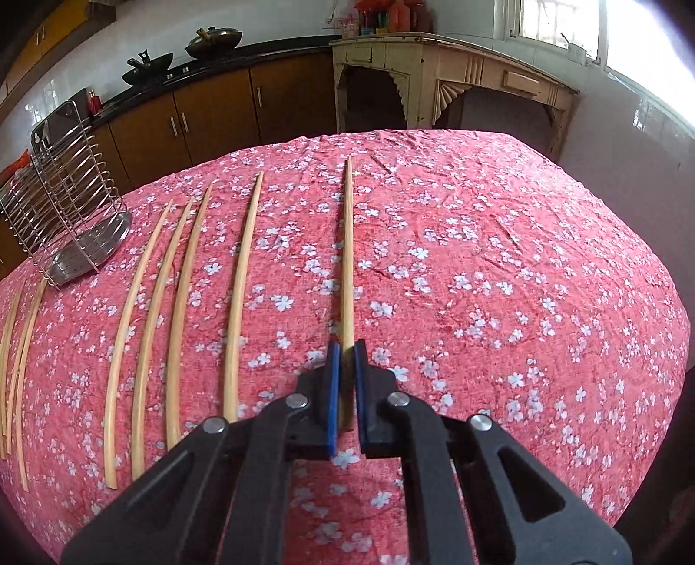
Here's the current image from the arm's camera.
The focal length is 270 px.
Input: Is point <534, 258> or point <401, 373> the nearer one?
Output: Point <401, 373>.
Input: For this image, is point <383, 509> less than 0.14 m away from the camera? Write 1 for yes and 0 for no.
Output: 1
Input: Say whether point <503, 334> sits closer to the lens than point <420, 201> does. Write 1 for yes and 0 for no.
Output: 1
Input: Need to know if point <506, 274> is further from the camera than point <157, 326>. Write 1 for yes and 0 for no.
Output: 1
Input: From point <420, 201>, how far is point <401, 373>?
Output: 0.157 m.
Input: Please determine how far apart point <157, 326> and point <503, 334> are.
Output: 0.209 m.
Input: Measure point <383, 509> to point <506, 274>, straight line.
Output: 0.160 m.
